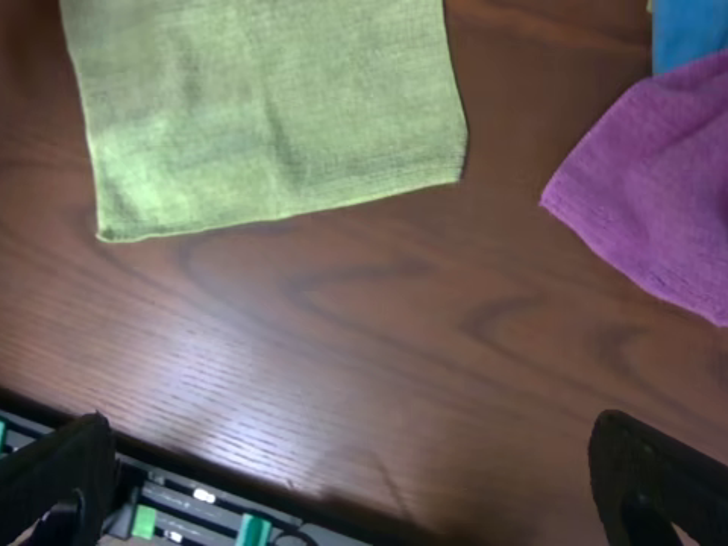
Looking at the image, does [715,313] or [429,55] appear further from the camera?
[429,55]

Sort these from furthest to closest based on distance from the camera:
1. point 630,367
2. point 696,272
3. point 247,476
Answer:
point 247,476
point 630,367
point 696,272

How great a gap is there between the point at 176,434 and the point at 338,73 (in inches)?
12.38

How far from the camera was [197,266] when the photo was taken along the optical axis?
0.390m

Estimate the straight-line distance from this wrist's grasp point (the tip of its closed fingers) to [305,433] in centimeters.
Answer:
30.5

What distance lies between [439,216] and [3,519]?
331 millimetres

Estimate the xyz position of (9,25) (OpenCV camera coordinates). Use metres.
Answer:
(-0.300, -0.210, 0.400)

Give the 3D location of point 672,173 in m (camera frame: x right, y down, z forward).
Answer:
(0.192, -0.062, 0.311)

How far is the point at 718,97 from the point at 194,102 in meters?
0.362

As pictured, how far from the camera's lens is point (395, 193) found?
1.218 feet

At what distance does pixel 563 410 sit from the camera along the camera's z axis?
36.3 cm

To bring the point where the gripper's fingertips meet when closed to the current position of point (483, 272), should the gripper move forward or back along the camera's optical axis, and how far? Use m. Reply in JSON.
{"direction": "forward", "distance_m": 0.272}

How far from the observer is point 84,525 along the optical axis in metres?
0.083

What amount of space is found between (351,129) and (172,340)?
22.0 cm

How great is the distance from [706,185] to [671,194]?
1.8 centimetres

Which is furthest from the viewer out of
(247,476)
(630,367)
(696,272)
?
(247,476)

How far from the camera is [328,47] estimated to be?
1.227 feet

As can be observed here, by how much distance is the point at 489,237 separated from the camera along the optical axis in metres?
0.366

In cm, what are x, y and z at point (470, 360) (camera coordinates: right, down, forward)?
(7.9, 6.5, 36.9)

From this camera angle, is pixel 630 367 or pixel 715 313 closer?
pixel 715 313

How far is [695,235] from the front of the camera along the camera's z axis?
0.305m

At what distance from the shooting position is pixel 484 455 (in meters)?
0.369

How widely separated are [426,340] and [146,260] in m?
0.234

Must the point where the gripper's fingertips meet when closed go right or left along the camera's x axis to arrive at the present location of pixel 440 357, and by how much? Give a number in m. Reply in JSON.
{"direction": "right", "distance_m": 0.061}

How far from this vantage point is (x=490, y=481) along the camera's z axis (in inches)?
14.55

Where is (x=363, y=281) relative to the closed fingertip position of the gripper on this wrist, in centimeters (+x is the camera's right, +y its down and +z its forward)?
(0.3, -2.8, 28.1)
